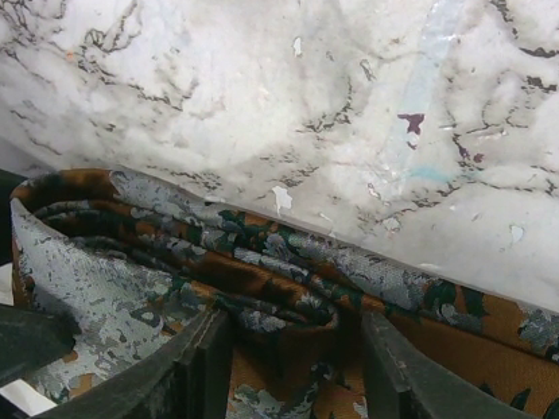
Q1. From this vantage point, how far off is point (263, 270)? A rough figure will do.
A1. 16 centimeters

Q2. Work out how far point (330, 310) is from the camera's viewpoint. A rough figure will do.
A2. 15 centimeters

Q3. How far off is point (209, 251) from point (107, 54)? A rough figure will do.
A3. 8 centimeters

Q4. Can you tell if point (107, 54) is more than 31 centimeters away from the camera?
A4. no

